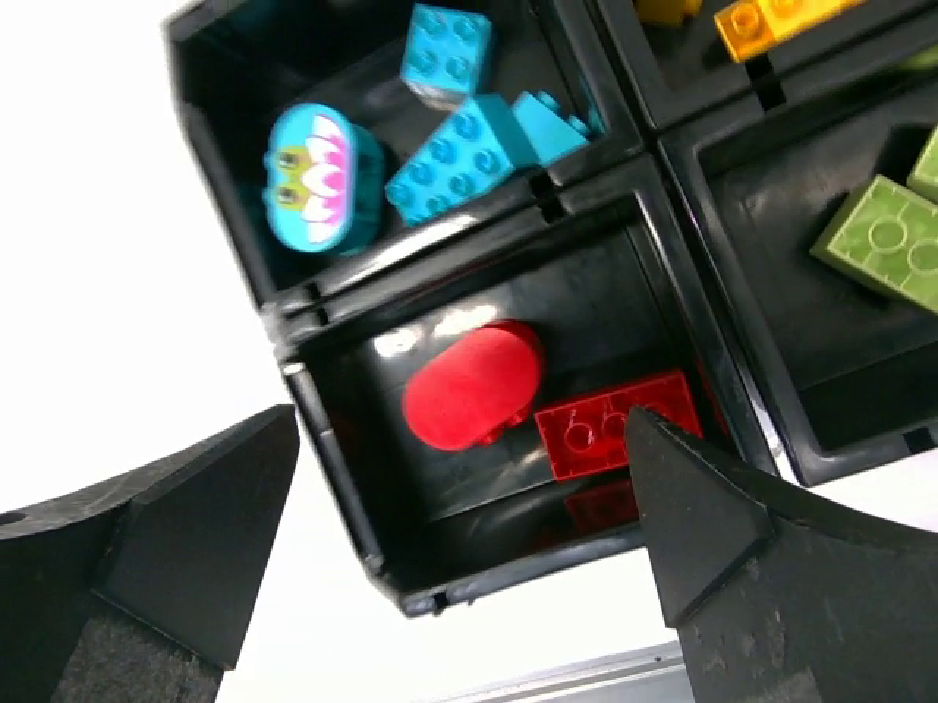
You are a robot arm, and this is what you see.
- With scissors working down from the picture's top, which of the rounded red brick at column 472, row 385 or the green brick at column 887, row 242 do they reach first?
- The green brick
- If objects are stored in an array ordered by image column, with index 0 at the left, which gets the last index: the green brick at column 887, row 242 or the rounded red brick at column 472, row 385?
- The green brick
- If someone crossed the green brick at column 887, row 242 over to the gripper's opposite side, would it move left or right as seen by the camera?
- Left
